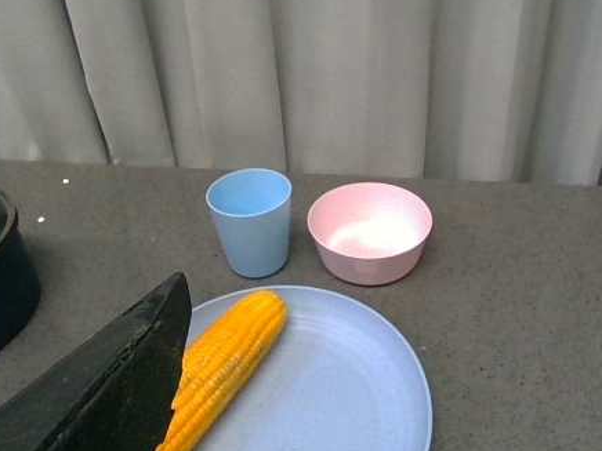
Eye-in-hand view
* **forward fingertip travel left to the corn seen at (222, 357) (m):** 0.190
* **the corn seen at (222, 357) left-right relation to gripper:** left
